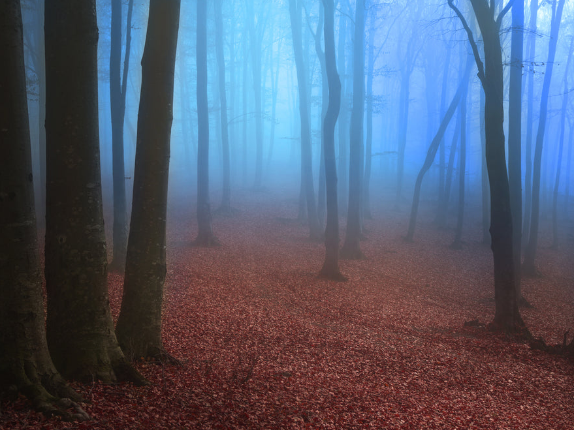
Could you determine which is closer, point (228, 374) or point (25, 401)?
point (25, 401)

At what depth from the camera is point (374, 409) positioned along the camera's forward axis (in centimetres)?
495

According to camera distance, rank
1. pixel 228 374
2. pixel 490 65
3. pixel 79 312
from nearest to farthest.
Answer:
pixel 79 312 → pixel 228 374 → pixel 490 65

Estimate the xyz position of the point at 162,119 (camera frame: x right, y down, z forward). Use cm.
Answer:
(-152, -117, 536)

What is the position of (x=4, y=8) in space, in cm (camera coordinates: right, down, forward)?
(-224, -164, 350)

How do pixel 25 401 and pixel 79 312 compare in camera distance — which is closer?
pixel 25 401

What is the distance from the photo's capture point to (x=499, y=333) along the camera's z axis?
8873 mm

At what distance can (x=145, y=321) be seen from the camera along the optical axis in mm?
5440

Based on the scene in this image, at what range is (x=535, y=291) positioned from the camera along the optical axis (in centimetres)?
1387

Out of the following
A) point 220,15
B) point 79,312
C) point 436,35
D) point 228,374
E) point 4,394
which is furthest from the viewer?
point 436,35

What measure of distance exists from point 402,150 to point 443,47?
6.99 metres

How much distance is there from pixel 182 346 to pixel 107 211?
15.2 m

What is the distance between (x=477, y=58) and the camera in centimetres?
852

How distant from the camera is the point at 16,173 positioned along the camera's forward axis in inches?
143

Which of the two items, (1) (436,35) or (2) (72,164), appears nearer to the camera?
(2) (72,164)

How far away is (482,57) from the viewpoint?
19359mm

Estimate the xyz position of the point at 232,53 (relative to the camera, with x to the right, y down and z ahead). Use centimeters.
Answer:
(-367, -1094, 2966)

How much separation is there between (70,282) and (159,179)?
1.60 metres

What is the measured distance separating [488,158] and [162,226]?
22.1 ft

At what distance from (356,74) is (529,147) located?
8.79 m

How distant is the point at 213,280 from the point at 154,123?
641cm

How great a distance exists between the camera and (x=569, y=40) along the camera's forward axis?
2422 centimetres

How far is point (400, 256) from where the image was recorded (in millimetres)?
17225
